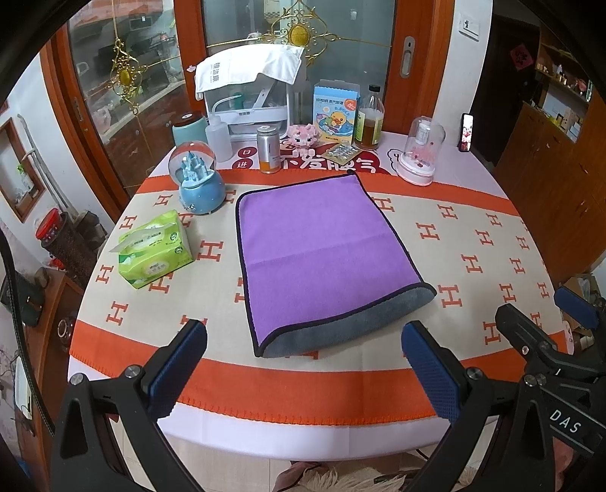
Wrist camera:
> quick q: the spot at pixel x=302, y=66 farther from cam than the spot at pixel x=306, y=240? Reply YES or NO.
YES
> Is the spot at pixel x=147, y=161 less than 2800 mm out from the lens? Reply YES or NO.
YES
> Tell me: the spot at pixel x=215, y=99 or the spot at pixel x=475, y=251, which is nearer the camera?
the spot at pixel x=475, y=251
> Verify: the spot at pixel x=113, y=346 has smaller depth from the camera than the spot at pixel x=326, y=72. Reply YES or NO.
YES
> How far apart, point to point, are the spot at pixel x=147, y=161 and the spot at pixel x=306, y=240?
1447 mm
